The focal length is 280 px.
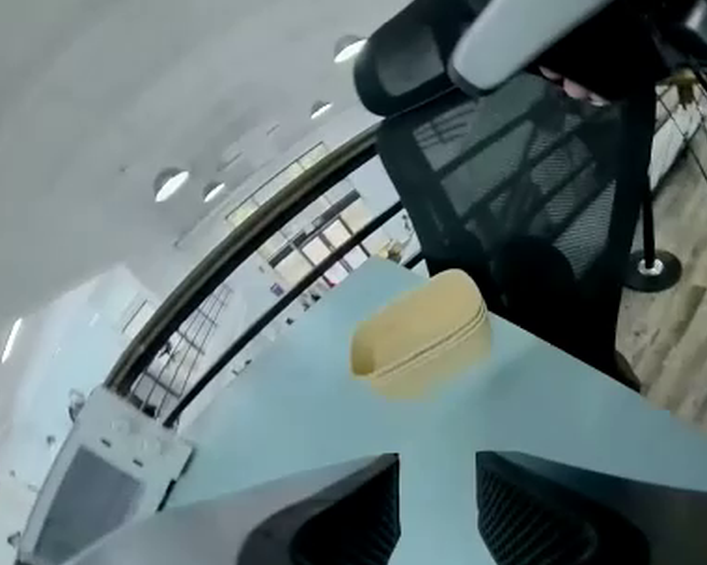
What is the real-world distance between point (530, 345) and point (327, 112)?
7.710 meters

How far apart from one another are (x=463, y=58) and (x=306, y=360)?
524 millimetres

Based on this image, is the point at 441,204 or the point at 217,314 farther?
the point at 217,314

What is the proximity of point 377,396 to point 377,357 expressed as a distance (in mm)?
52

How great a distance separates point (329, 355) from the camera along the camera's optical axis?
1.629 ft

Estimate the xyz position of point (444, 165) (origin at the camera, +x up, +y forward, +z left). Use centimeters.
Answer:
(20.8, 45.8, -14.8)

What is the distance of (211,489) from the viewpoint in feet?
1.385

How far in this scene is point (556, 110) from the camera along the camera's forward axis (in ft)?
0.806

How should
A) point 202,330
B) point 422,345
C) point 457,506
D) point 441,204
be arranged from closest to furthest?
1. point 457,506
2. point 422,345
3. point 441,204
4. point 202,330

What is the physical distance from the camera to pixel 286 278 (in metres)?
7.826

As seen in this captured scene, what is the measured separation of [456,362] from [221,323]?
632.8 cm

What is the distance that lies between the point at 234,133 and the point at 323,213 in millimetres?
3054

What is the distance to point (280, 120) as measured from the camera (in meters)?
5.910

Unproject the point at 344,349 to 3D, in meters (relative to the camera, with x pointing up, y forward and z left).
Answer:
(-0.114, 0.482, 0.018)

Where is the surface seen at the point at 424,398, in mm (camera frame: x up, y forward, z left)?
(-125, 280, -72)

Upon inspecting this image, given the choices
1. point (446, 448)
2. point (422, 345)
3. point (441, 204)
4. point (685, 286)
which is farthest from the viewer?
point (685, 286)

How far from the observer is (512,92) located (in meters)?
0.285

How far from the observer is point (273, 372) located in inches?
23.90

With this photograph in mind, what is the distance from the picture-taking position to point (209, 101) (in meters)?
4.291

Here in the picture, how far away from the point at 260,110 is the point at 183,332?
4.292 metres

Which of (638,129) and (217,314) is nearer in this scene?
(638,129)

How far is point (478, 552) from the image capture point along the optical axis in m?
0.130

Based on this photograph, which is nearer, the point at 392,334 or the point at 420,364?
the point at 420,364
